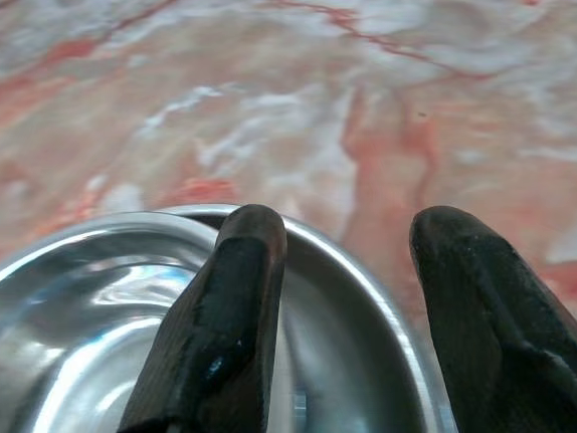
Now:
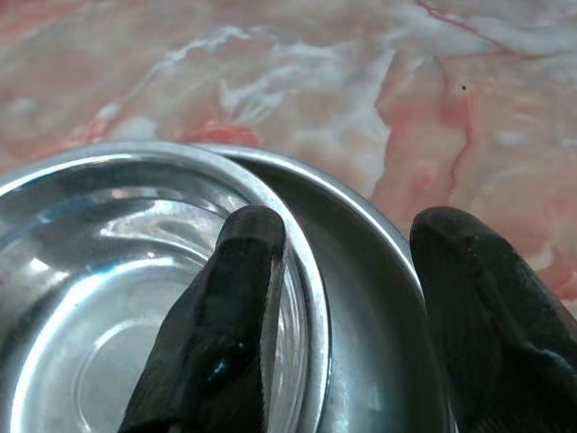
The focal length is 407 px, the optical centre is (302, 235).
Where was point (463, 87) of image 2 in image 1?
[422, 114]
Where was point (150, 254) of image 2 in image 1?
[140, 317]
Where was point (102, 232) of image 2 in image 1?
[94, 302]
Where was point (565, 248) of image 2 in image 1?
[533, 256]
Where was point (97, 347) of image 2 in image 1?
[102, 411]
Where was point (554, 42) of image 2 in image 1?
[503, 59]
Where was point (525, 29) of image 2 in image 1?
[474, 50]
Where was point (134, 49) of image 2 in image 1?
[116, 120]
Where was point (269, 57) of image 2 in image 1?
[240, 111]
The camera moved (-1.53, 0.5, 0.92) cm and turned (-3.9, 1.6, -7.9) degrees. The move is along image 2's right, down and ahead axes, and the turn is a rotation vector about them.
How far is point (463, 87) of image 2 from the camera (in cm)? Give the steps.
Match in image 1: (422, 114)
Lens distortion: small
Without the rotation = (422, 114) rotated by (3.9, -1.6, 7.9) degrees = (430, 102)
Parallax in x = 430 - 463 = -33 px
Pixels from centre = 430 - 302 = 128 px
Depth = (focal length * move right - pixels from centre * move ahead) / parallax = (407 * (-1.53) - 128 * 0.92) / (-33) = (-622.71 - 117.76) / (-33) = -740.47 / (-33) = 22.4 cm
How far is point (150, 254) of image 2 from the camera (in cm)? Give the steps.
Match in image 1: (140, 317)
Lens distortion: small
Without the rotation = (140, 317) rotated by (3.9, -1.6, 7.9) degrees = (120, 266)
Parallax in x = 120 - 150 = -30 px
Pixels from centre = 120 - 302 = -182 px
Depth = (focal length * move right - pixels from centre * move ahead) / parallax = (407 * (-1.53) - (-182) * 0.92) / (-30) = (-622.71 - (-167.44)) / (-30) = -455.27 / (-30) = 15.2 cm
